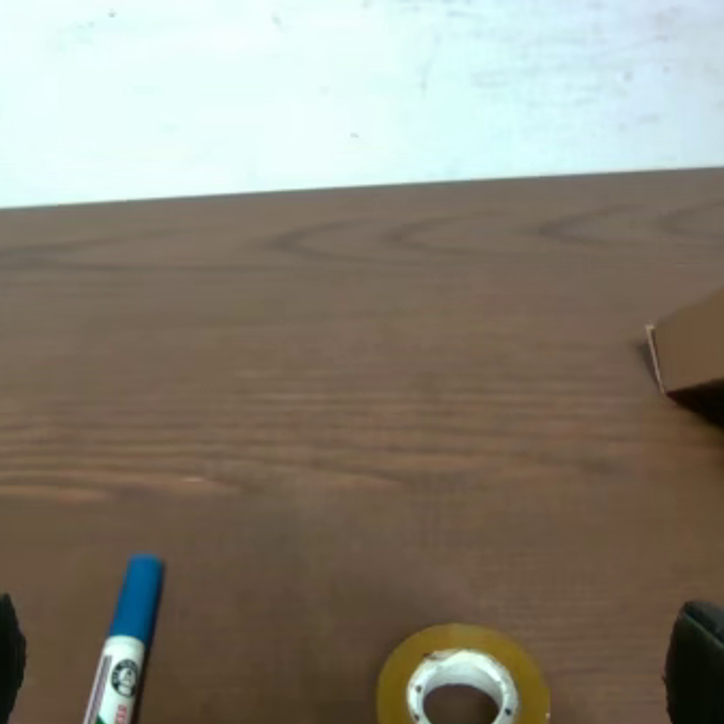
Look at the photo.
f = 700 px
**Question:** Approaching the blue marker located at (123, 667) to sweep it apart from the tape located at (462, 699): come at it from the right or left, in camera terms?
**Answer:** right

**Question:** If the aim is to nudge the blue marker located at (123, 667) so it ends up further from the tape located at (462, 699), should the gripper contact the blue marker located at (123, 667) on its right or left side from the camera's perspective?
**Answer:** right

